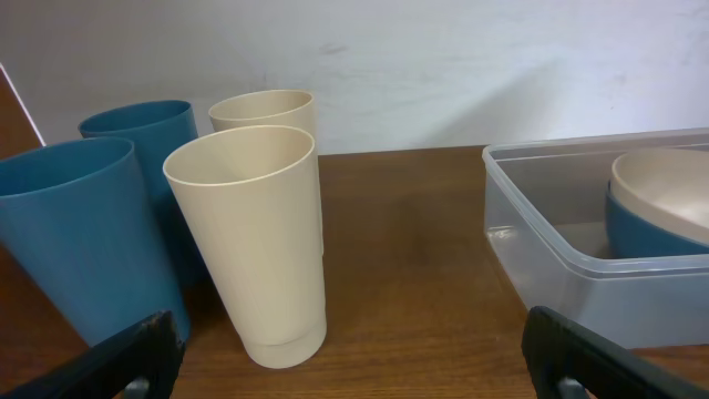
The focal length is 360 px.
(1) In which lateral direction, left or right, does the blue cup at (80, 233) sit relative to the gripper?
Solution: Left
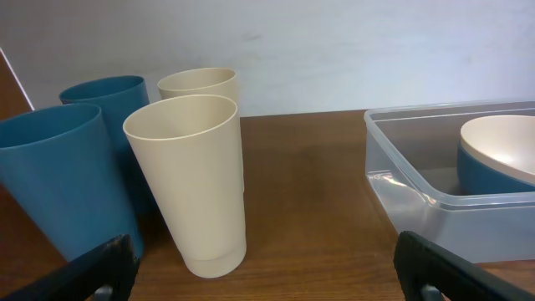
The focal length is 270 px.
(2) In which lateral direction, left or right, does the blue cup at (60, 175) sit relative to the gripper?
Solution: Left
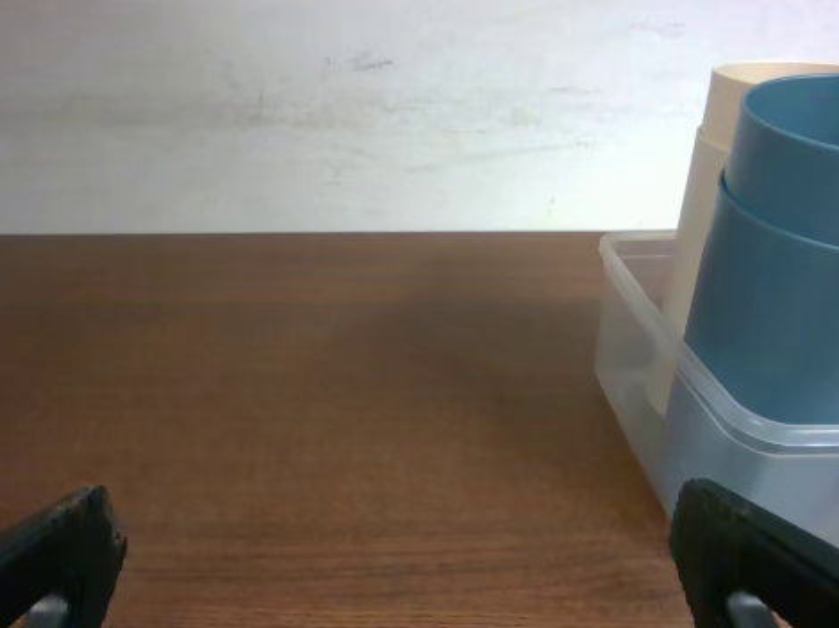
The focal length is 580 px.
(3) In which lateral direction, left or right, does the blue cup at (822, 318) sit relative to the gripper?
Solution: Right
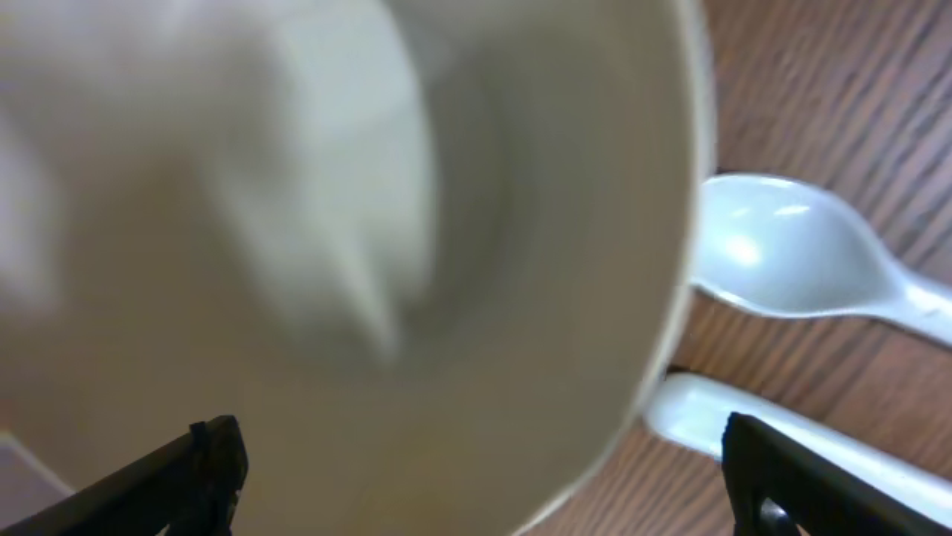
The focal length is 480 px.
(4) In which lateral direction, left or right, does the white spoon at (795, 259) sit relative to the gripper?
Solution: Right
